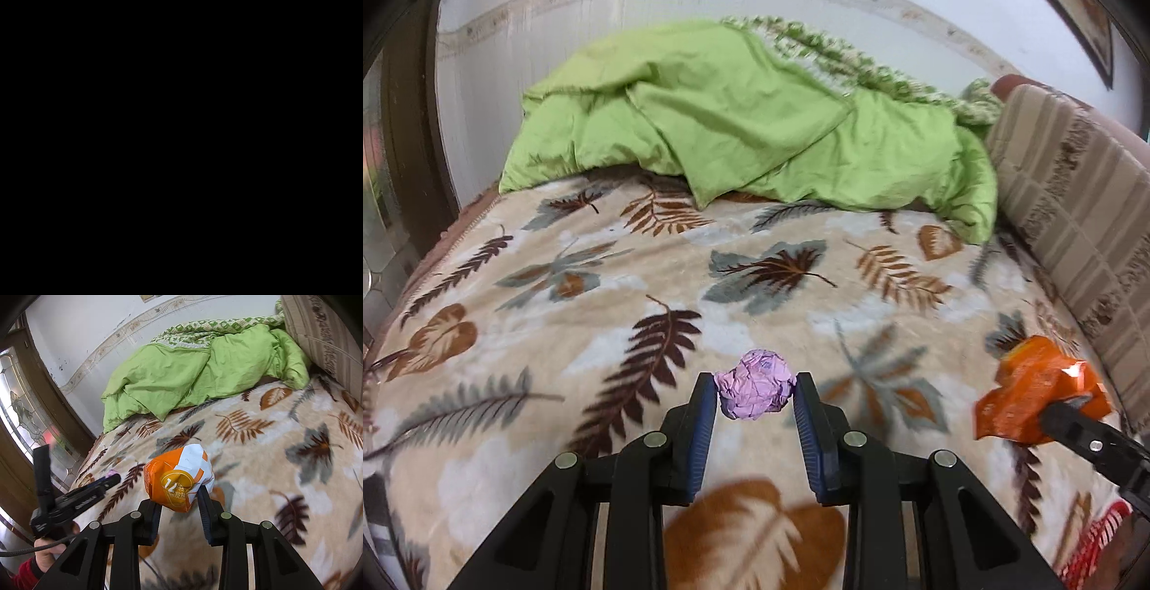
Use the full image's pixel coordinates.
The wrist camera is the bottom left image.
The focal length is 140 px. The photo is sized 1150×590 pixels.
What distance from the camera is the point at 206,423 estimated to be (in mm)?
402

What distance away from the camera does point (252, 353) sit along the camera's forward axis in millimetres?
356

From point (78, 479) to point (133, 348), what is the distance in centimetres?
82.0

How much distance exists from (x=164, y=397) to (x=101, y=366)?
27.30 inches

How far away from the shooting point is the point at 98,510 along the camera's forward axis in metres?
0.325

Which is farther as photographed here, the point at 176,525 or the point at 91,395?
the point at 91,395

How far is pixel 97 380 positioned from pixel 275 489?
1.175 m

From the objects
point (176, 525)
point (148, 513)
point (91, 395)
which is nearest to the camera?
point (148, 513)

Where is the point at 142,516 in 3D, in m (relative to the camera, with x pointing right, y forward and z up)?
(-0.023, 0.076, -0.040)

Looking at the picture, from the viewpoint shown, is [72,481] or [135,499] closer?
[135,499]

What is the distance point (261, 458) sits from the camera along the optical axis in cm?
23.5

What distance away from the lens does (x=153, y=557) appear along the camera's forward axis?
0.604 feet

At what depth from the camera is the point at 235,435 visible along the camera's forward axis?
31.4cm

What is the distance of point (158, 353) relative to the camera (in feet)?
1.612

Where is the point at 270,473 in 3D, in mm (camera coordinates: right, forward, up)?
(161, 204, -38)

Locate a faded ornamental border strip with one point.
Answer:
(101, 352)

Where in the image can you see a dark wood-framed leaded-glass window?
(20,408)

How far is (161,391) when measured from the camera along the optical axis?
0.494m

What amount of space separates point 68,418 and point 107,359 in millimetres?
578
